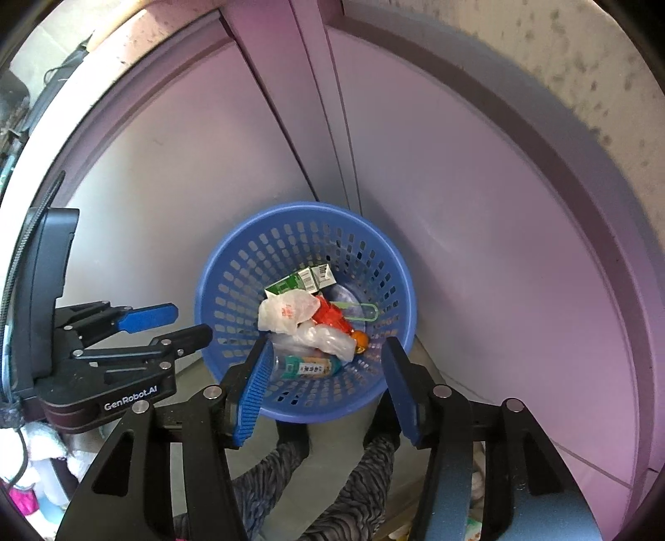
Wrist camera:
- measured depth of the pale wall panels near <478, 250>: 15.0 centimeters
- measured depth of the spot at pixel <279, 101>: 20.2 centimeters
- measured depth of the spot at pixel <328, 90>: 19.3 centimeters
- measured depth of the spot at pixel <230, 213>: 30.6 centimeters
